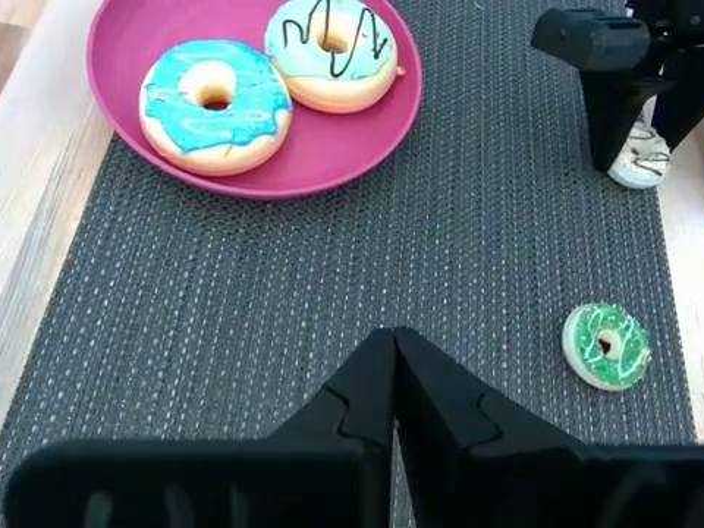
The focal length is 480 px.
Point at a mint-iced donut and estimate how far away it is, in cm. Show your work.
Location: (605, 342)
Endpoints: (563, 346), (649, 346)
Apparent size = 649 - 563 = 86 px
Physical size ~ 5.0 cm
Depth = focal length * physical size / apparent size = 480 * 5.0 / 86 = 27.9 cm
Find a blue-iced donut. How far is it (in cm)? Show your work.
Location: (217, 107)
Endpoints: (140, 107), (291, 107)
Apparent size = 291 - 140 = 151 px
Physical size ~ 8.0 cm
Depth = focal length * physical size / apparent size = 480 * 8.0 / 151 = 25.4 cm
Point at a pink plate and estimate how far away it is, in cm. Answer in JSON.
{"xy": [338, 145], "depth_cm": 28.8}
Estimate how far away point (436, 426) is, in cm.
6.9
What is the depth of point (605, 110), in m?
0.30
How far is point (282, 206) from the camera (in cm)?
27.8
